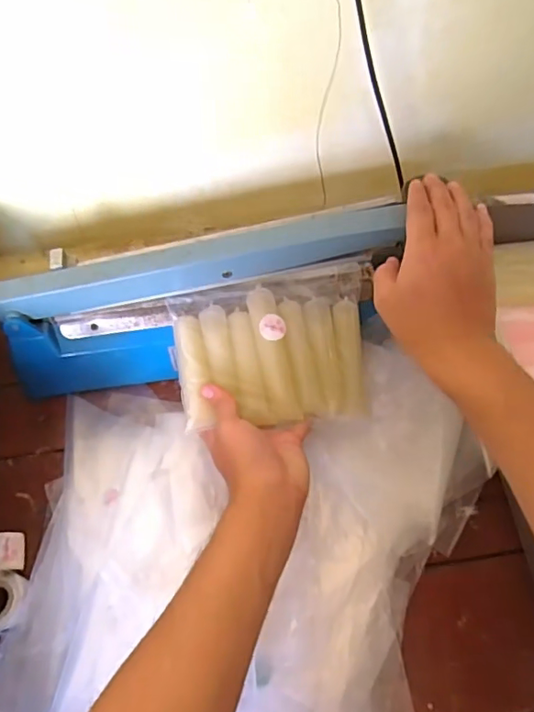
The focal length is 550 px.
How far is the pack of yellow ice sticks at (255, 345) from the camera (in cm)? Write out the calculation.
Edge pixels: (174, 342), (362, 342)
True size ≈ 17.6 cm
Size in pixels = 362 - 174 = 188 px
Distance from the camera = focal length · true size / size in pixels = 550 · 17.6 / 188 = 51.5 cm
